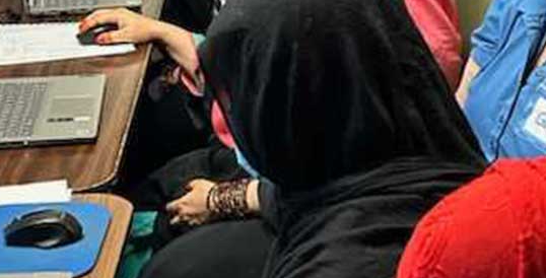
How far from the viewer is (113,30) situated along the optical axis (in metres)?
2.21

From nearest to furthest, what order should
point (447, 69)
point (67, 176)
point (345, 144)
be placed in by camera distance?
point (345, 144) < point (67, 176) < point (447, 69)

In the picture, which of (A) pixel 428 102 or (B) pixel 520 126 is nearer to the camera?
(A) pixel 428 102

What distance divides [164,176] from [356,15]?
0.95m

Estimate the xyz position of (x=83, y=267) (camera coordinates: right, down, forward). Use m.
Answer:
(-0.24, 0.16, 1.42)

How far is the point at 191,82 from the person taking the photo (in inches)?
89.7

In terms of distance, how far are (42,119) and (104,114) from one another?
100 millimetres

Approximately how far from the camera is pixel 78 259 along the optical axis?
1433 mm

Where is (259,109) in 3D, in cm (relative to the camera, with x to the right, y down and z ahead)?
(-2, -4, 138)

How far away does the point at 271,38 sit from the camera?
136cm

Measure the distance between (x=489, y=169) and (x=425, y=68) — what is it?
526 millimetres

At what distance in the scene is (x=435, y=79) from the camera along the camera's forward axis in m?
1.36

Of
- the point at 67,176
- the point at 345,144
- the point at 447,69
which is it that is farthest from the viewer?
the point at 447,69

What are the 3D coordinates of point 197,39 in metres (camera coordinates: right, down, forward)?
(-0.15, -0.20, 2.26)

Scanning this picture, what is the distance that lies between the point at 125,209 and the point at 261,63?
13.1 inches

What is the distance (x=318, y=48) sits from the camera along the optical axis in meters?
1.33

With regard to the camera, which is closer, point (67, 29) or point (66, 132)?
point (66, 132)

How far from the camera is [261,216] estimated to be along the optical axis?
183 cm

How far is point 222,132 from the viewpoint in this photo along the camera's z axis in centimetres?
216

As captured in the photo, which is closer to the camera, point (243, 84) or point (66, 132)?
point (243, 84)

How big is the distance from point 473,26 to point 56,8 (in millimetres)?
894

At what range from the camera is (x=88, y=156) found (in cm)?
173

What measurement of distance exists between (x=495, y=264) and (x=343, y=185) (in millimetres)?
598
